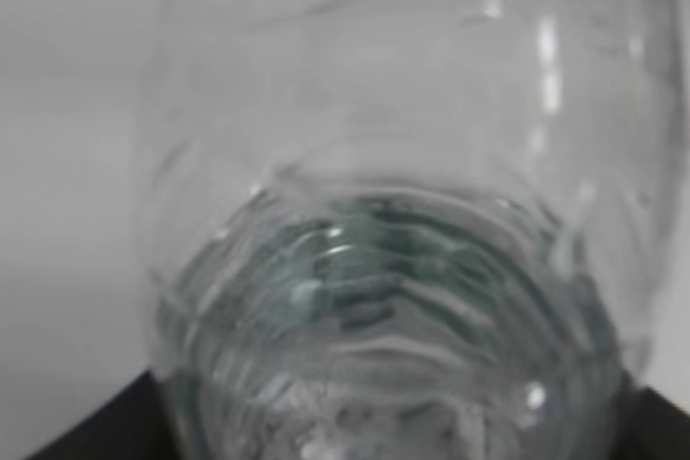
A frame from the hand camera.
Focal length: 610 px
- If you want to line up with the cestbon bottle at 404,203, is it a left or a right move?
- Easy: right.
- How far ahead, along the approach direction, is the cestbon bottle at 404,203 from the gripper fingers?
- The cestbon bottle at 404,203 is 4.4 in ahead.
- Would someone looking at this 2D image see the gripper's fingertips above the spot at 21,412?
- Yes.
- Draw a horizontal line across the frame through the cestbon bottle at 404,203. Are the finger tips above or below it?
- The finger tips appear below the cestbon bottle at 404,203 in the frame.
